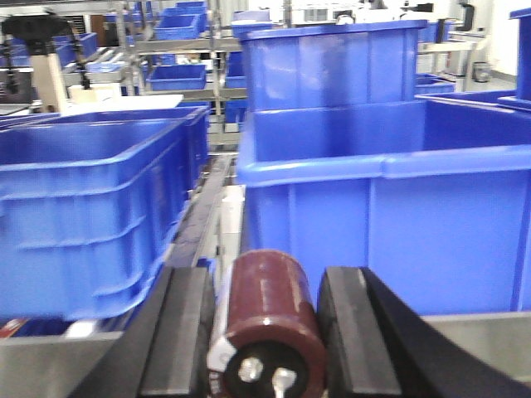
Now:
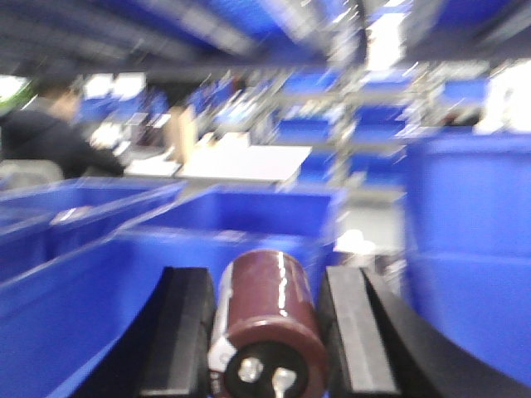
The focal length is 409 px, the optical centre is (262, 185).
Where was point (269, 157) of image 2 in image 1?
[145, 101]
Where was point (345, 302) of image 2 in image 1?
on the gripper
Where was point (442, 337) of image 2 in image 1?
on the gripper
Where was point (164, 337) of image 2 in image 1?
on the gripper
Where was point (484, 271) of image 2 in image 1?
[287, 119]
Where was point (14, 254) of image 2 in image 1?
out of view
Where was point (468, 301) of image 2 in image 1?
[279, 140]
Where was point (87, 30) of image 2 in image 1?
out of view
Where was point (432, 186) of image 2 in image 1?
[252, 67]
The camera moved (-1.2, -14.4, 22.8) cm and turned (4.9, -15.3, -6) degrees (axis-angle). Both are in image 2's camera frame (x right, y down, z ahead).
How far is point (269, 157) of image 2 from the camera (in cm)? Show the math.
Match in image 1: (145, 101)
Lens distortion: small
Without the rotation = (145, 101) rotated by (-4.9, 15.3, 6) degrees = (265, 134)
Disparity in y = 134 - 157 = -23 px
Pixels from centre = 134 - 185 = -51 px
Depth = (focal length * move down - pixels from centre * move ahead) / disparity = (409 * (-14.4) - (-51) * 22.8) / (-23) = (-5889.6 - (-1162.8)) / (-23) = -4726.8 / (-23) = 205.5 cm
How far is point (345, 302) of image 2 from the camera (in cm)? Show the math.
Match in image 1: it moves with the camera, so can't triangulate
Estimated depth ≈ 10.2 cm
